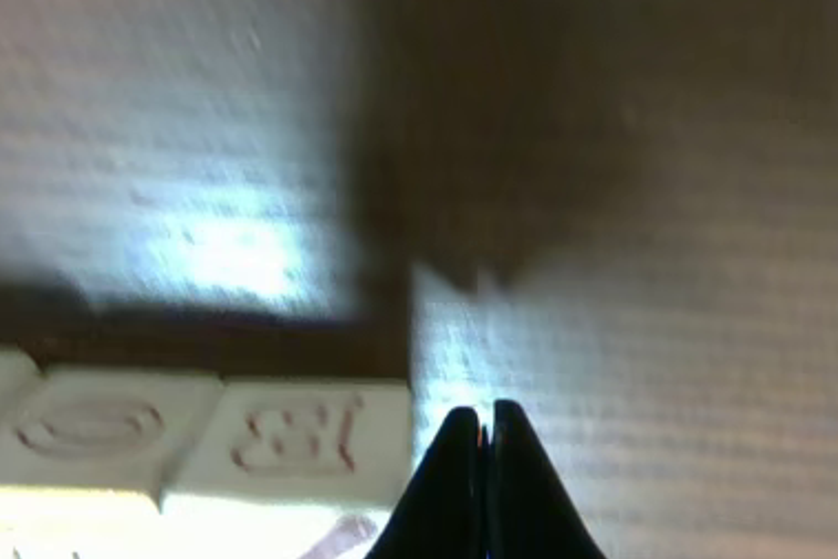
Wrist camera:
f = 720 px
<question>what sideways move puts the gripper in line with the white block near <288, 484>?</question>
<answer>Close to 0.025 m left.</answer>
